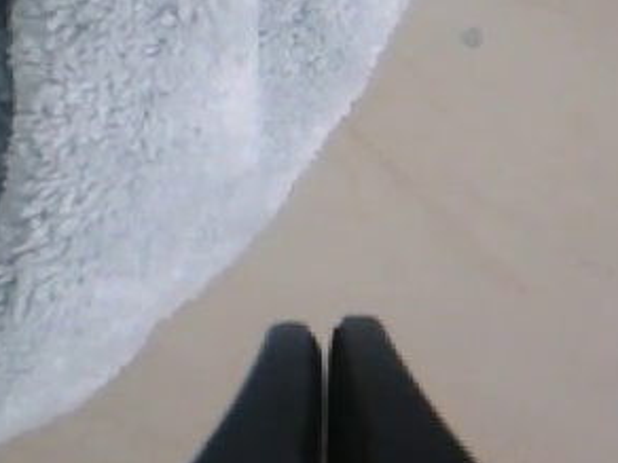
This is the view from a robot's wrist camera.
<question>I'd like the distance from the camera to the surface at column 367, row 256.
(1) 11cm
(2) 6cm
(3) 22cm</question>
<answer>(3) 22cm</answer>
<question>does the surface at column 81, row 210 sit closer to the lens than the surface at column 557, row 1 does
(1) No
(2) Yes</question>
<answer>(2) Yes</answer>
<question>Which is closer to where the photo was taken from, the surface at column 183, row 273 or the surface at column 329, row 239?
(1) the surface at column 329, row 239
(2) the surface at column 183, row 273</question>
<answer>(2) the surface at column 183, row 273</answer>
